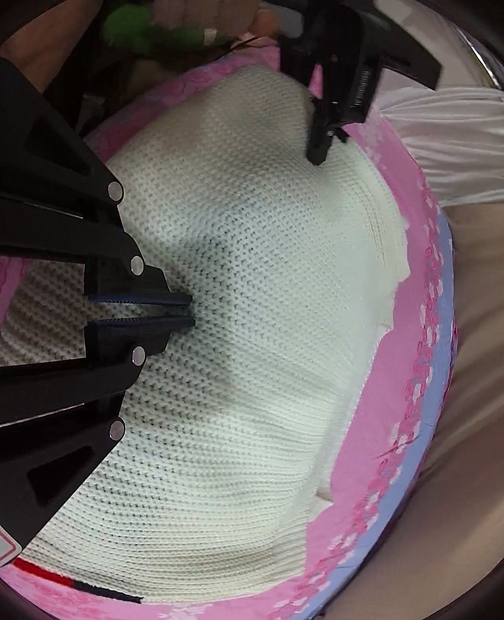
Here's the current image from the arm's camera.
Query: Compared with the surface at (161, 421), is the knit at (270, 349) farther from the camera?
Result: Yes
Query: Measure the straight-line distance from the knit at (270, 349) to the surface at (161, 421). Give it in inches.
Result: 2.7
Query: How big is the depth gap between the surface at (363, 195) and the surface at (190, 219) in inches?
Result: 2.1
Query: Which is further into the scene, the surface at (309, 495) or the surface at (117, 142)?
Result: surface at (309, 495)
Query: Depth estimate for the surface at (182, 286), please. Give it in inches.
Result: 4.5
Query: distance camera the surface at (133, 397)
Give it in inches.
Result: 3.9
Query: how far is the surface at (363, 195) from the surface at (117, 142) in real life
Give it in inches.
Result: 7.7
